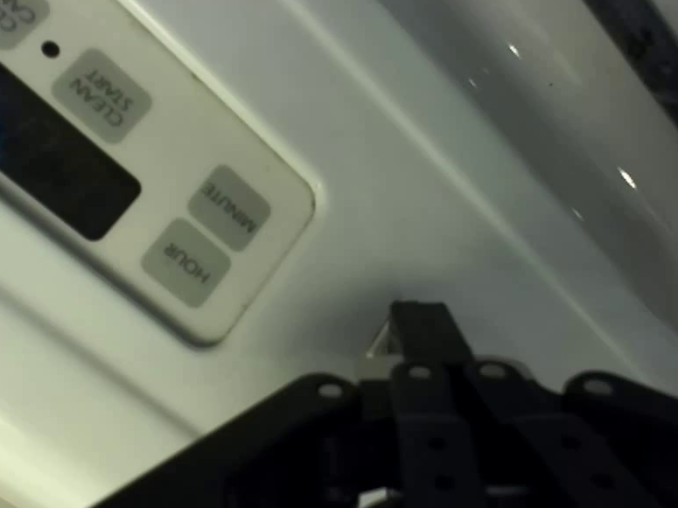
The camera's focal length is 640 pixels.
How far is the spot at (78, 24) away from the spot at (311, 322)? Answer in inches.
4 in.
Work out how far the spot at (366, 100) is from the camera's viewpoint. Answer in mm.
183 mm.
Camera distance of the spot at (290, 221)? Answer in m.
0.17 m.
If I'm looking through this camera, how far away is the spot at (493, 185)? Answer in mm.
204 mm.
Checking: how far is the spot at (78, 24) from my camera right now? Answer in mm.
146 mm.
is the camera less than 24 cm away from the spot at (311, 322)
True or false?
True.
